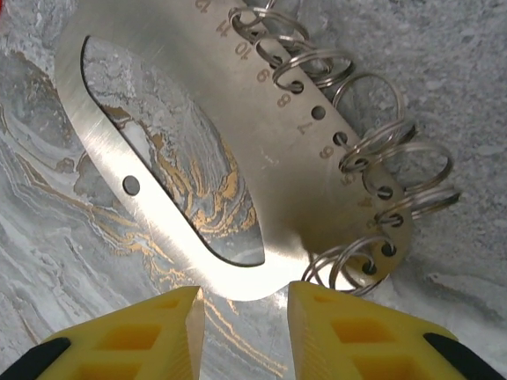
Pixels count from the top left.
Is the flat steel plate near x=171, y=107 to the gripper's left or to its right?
left
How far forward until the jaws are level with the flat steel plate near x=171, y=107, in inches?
about 2.0 inches
